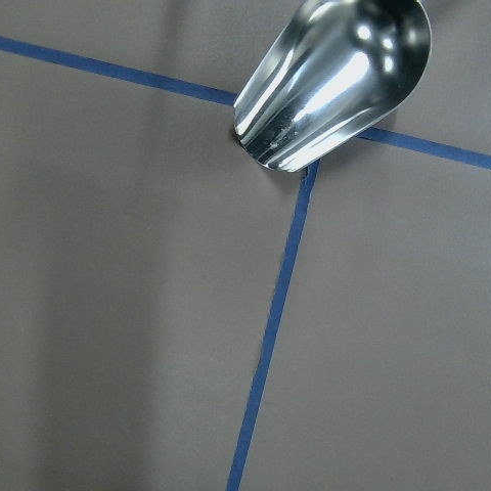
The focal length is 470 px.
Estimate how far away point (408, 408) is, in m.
0.382
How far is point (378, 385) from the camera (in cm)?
38.1
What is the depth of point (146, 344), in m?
0.375
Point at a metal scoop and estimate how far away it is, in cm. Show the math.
Position in the image: (349, 58)
Opposite edges: (278, 38), (385, 115)
Size in pixels = sqrt((385 - 278)**2 + (115 - 38)**2) = 132 px
Real size ~ 9.4 cm
Distance = focal length * real size / size in pixels = 470 * 9.4 / 132 = 33.5 cm
